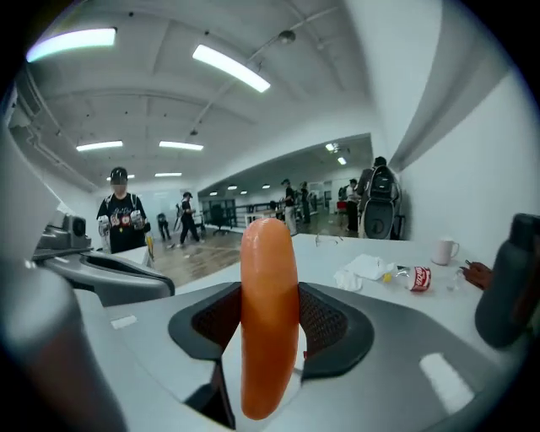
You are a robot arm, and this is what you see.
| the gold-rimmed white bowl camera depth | no gold-rimmed white bowl in view |
